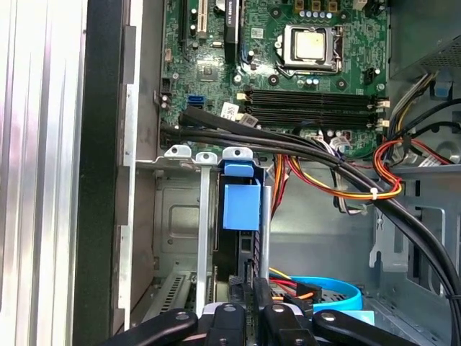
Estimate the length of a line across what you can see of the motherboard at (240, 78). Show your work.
True size ≈ 24.4 cm
Opposite edges: (162, 78), (386, 78)
Size in the image = 386 − 162 = 224 px
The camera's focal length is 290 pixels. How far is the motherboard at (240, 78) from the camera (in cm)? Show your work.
Depth = focal length × true size ÷ size in the image = 290 × 24.4 ÷ 224 = 31.6 cm
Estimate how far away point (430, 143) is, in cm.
32.1
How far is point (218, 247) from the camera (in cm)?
16.7
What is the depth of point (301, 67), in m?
0.305
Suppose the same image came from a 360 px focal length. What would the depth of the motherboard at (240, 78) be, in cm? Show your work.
Depth = focal length × true size ÷ size in the image = 360 × 24.4 ÷ 224 = 39.2 cm
